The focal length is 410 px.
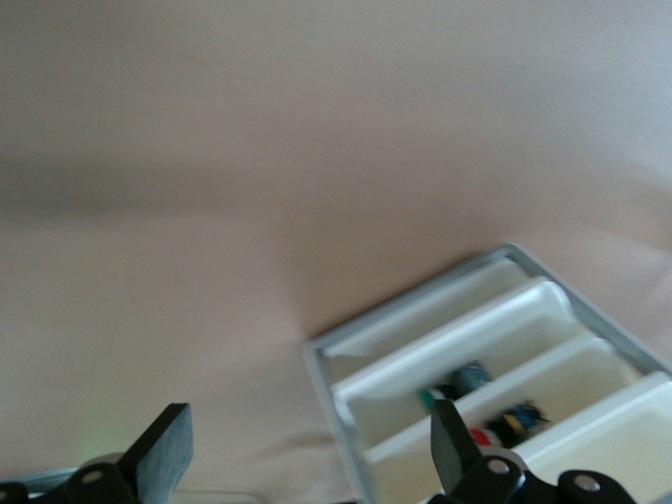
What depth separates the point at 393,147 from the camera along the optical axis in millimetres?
368

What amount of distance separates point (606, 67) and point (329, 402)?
42.5 cm

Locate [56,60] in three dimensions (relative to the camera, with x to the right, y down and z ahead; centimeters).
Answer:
(-18.0, -12.5, 25.7)

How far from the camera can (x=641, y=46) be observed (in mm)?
385

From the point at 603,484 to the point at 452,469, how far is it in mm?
40

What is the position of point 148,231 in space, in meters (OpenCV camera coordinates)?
(-0.162, -0.021, 0.344)

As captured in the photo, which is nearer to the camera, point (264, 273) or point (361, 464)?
point (361, 464)

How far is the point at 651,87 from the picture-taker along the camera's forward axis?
41.9cm

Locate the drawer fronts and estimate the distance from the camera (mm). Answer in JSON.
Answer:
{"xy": [471, 356], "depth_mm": 456}

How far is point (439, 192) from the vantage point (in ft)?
1.361

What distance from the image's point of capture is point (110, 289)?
36.5cm

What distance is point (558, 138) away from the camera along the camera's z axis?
420mm

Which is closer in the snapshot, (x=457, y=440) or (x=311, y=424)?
(x=457, y=440)

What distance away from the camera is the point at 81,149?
29.1cm

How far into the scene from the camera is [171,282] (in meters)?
0.381

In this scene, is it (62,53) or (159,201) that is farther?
(159,201)

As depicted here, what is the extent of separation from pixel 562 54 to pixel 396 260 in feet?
0.816

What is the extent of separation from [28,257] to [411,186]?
1.105 feet
